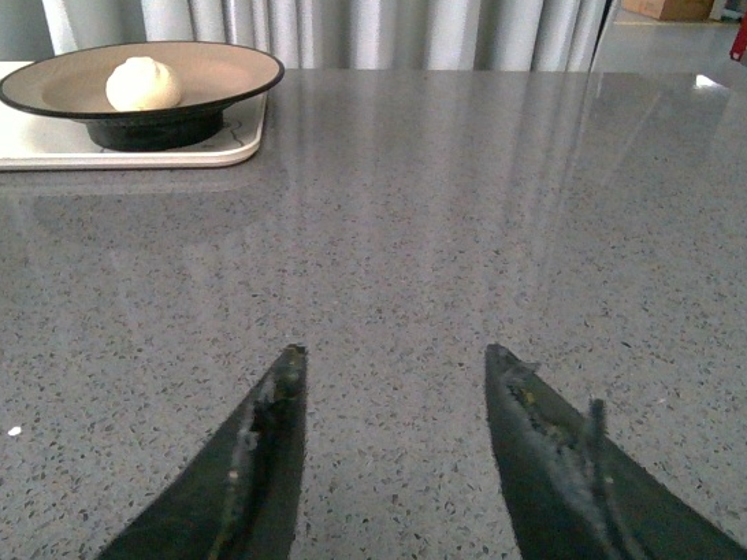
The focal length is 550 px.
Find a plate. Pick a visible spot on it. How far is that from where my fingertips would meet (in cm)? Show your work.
Where the fingertips would meet: pixel (383, 360), depth ~ 10.0 cm
Plate: pixel (220, 74), depth ~ 51.2 cm
Ahead = object depth - fingertip depth = 51.2 - 10.0 = 41.2 cm
Right of the fingertips ~ -12.1 cm
Down from the fingertips ~ -17.6 cm
Total distance = sqrt(ahead**2 + right**2 + down**2) = sqrt(41.2**2 + (-12.1)**2 + (-17.6)**2) = 46.4 cm
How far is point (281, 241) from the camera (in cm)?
32.7
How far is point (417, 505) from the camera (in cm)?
18.6
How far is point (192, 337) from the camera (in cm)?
25.4
